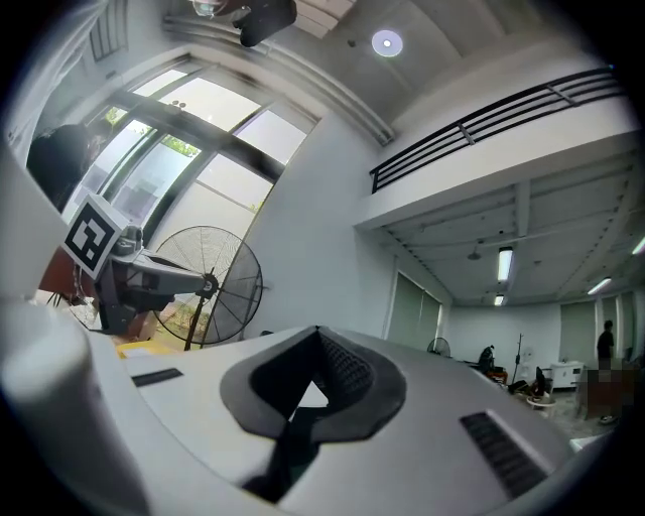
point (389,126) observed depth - 258.2 centimeters
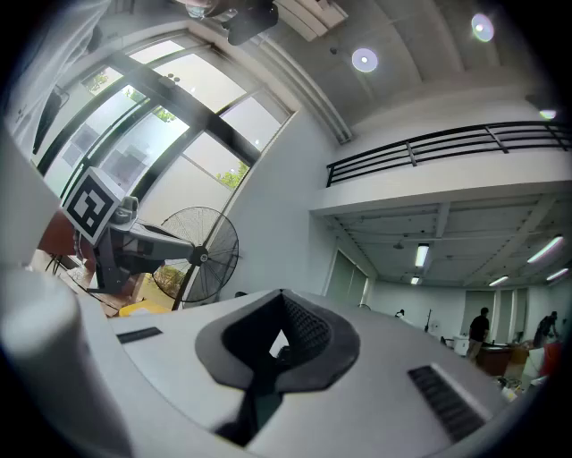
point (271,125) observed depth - 231.3 centimeters
